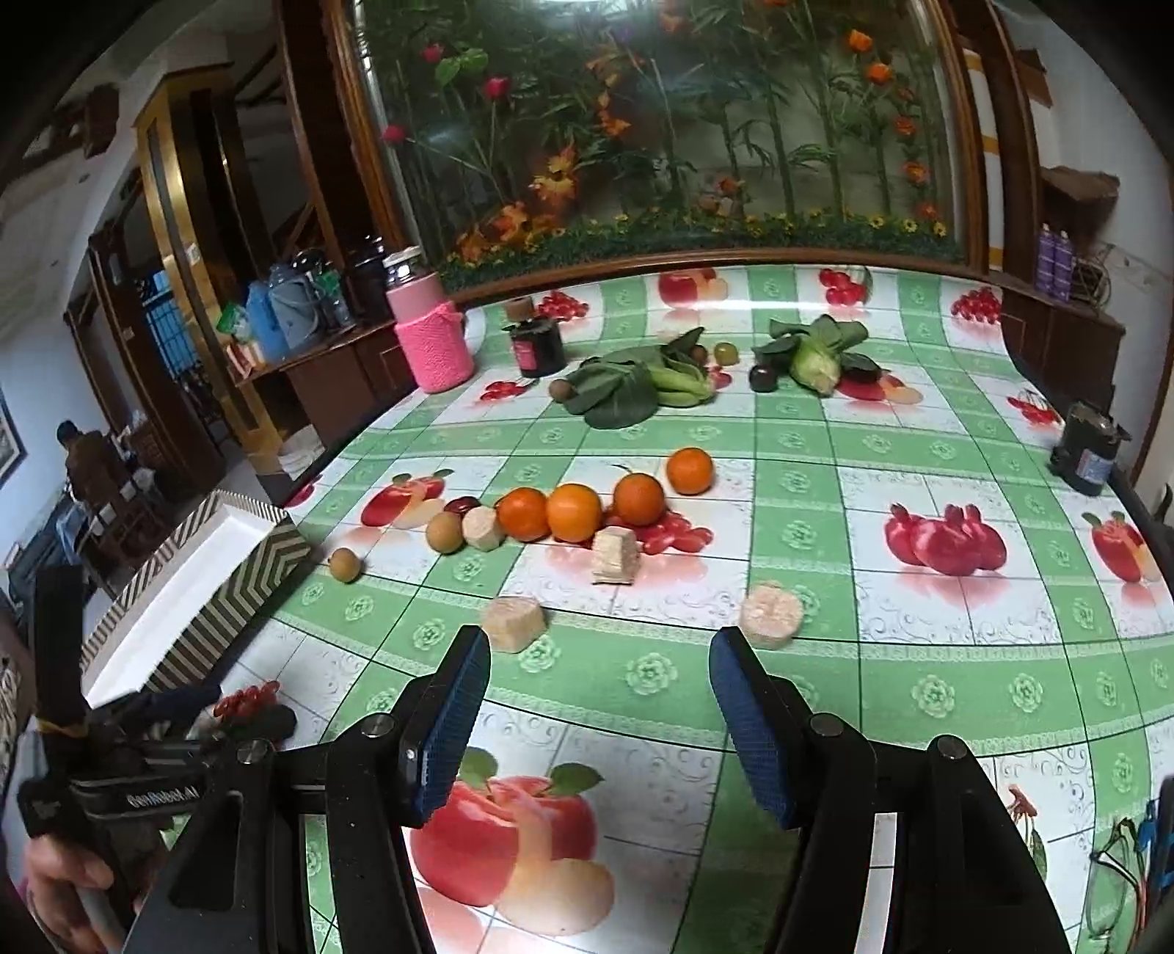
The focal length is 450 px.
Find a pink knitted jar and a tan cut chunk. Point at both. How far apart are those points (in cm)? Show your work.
Pink knitted jar: pixel (434, 346), depth ≈ 49.5 cm
Tan cut chunk: pixel (511, 621), depth ≈ 21.5 cm
Difference in the image plane ≈ 30.1 cm
Depth difference = 49.5 − 21.5 = 28.0 cm
Total distance = √(difference in the image plane² + depth difference²) = √(30.1² + 28.0²) = 41.1 cm
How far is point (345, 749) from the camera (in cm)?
6.5
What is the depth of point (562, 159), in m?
0.967
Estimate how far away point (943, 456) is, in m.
0.264
